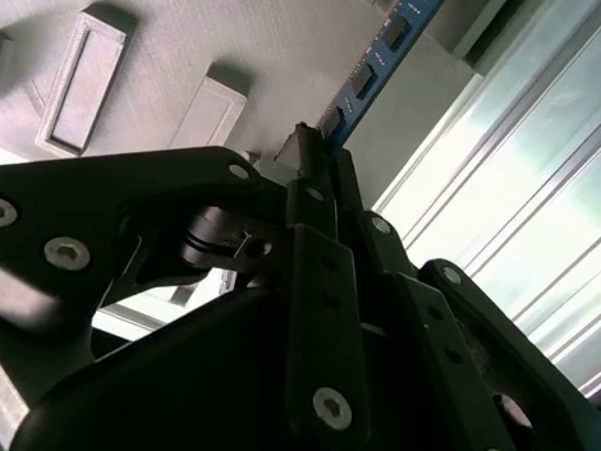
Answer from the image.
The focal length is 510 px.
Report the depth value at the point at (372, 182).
218mm.
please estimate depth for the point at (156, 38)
180mm.
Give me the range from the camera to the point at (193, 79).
190mm.
